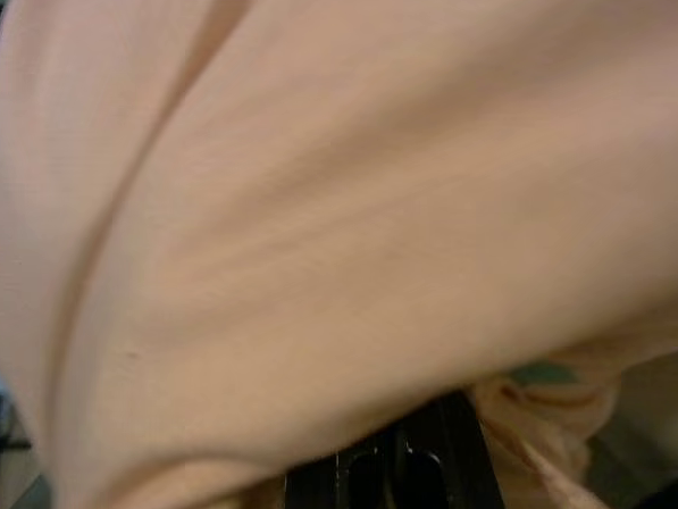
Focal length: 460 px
<question>Estimate the distance from the camera to the spot at pixel (328, 135). [inches] Round it. Tell me briefly.</question>
<answer>3 inches from the camera.</answer>
<question>Straight-line distance, the spot at pixel (328, 135) to the spot at pixel (323, 311)? [inches] Round it. Tell me briefly.</question>
<answer>About 1 inch, straight-line.</answer>
<question>the depth at the spot at pixel (451, 444)? [inches] Round it. Tell me briefly.</question>
<answer>3 inches or so.</answer>
<question>I'd like the distance from the camera to the spot at pixel (331, 184). [inches] Round it. Tell me briefly.</question>
<answer>3 inches.</answer>
<question>how about the spot at pixel (212, 398), is it farther than 5 inches from the camera</question>
<answer>Nope</answer>
